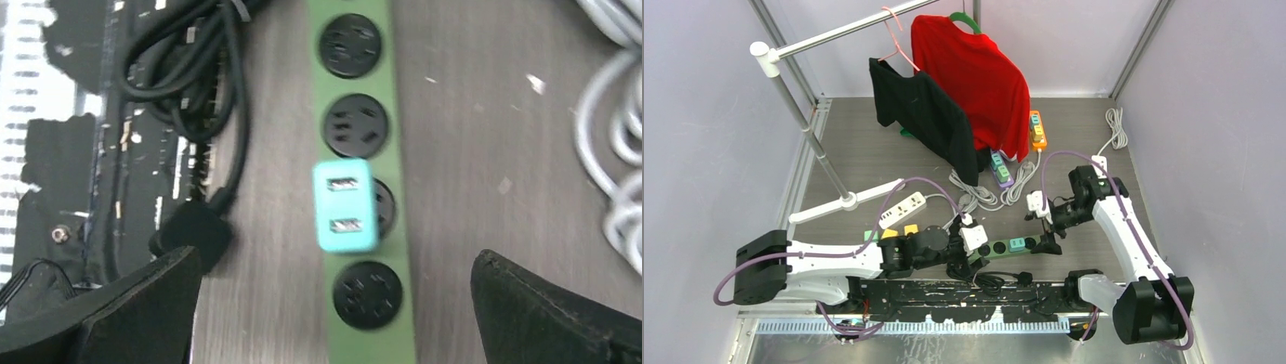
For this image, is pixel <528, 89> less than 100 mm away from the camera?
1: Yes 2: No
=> 2: No
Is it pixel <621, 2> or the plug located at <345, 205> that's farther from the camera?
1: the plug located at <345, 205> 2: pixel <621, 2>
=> 2: pixel <621, 2>
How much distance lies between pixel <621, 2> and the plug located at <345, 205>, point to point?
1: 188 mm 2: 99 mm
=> 1: 188 mm
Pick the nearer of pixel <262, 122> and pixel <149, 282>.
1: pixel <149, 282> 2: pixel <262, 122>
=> 1: pixel <149, 282>
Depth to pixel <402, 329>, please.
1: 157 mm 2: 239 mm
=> 2: 239 mm
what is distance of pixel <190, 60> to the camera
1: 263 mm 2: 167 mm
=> 1: 263 mm
